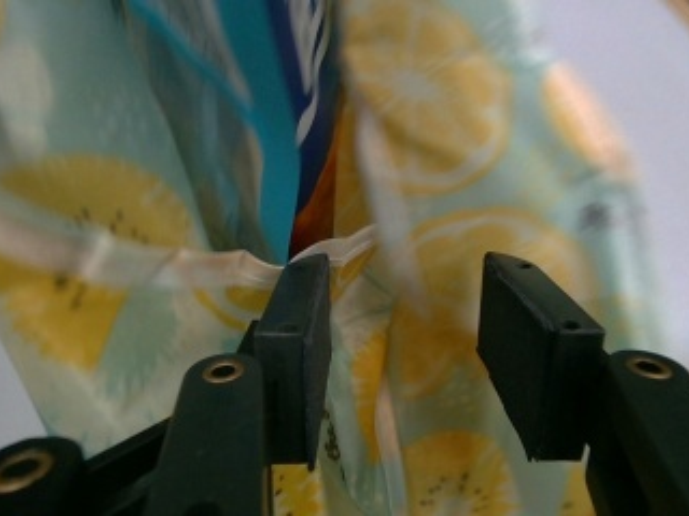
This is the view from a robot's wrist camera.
Between the point at 522,403 and the point at 642,130, which is at greater depth? Reply in plain English.
Answer: I'd go with the point at 642,130.
From the camera's point of view, which is nearer: the point at 425,276 or the point at 614,134? Reply in plain English.
Answer: It's the point at 425,276.
is the point at 586,330 closer than 100 mm to the camera
Answer: Yes.
Could you check if the point at 507,379 is closer to the camera than 43 mm?
Answer: No.
Say the depth of the point at 121,493. Reply in plain English.
Answer: Roughly 62 mm from the viewpoint.
How far does the point at 507,379 sit from the point at 586,330? Reply in plain English.
Answer: ~22 mm
how far between the point at 121,493 and the point at 425,276
Reply in plain English.
Answer: That's roughly 92 mm.
